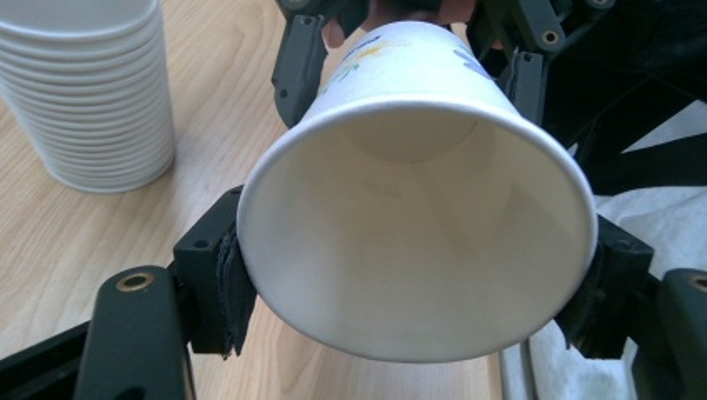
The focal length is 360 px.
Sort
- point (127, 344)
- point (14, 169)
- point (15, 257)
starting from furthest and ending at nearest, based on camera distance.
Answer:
point (14, 169)
point (15, 257)
point (127, 344)

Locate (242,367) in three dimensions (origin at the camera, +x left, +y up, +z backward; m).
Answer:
(0.056, -0.085, -0.182)

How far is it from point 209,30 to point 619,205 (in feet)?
1.20

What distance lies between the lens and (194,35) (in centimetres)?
30.9

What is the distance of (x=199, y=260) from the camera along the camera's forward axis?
0.214ft

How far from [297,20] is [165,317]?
110 millimetres

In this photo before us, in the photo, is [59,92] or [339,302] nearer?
[339,302]

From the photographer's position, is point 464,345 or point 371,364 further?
point 371,364

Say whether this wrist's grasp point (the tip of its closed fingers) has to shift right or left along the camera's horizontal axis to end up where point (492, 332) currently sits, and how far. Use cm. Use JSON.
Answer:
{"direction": "right", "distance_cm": 2.1}

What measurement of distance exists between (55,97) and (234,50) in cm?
18.2

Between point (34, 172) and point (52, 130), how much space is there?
0.06 metres

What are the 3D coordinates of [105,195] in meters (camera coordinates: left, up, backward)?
(0.145, 0.003, -0.210)

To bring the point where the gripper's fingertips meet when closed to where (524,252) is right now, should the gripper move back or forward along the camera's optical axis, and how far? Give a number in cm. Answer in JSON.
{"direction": "back", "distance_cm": 3.1}

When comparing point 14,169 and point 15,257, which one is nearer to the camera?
point 15,257

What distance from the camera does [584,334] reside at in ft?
0.23

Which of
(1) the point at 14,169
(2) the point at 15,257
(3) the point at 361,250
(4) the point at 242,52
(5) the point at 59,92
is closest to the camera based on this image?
(3) the point at 361,250

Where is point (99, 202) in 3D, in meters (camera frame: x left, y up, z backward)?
(0.146, -0.001, -0.207)

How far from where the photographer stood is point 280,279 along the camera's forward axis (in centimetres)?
8.3

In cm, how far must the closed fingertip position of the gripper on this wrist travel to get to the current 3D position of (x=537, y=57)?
7.2

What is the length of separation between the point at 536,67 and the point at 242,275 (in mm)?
112

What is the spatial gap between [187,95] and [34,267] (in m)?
0.15

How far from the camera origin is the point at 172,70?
280 millimetres

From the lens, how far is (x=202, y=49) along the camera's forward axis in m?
0.30

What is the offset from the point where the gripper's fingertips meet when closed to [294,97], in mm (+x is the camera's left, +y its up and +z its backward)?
(30, 38, -14)

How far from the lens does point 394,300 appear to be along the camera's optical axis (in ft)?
0.30

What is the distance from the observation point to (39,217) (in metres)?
0.19

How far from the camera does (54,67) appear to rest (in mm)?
144
